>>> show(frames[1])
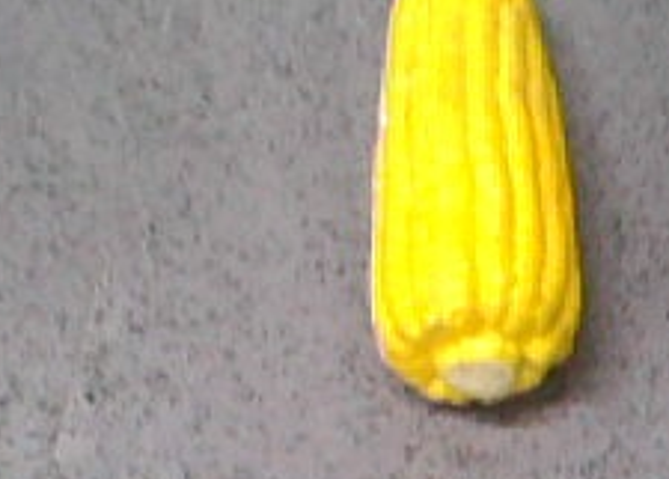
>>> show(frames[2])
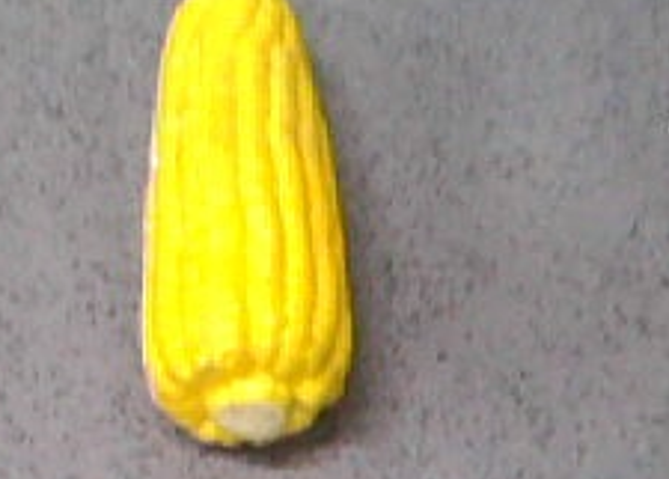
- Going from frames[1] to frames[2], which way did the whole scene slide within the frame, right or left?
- Left.
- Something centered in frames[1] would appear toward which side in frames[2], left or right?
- Left.
